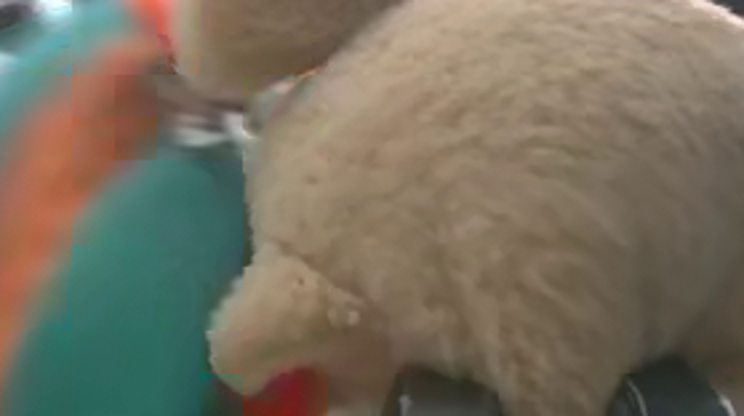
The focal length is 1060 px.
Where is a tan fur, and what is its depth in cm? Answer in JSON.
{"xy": [574, 153], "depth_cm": 8.5}
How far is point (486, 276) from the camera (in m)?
0.08
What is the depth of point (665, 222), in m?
0.09
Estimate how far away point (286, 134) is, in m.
0.10
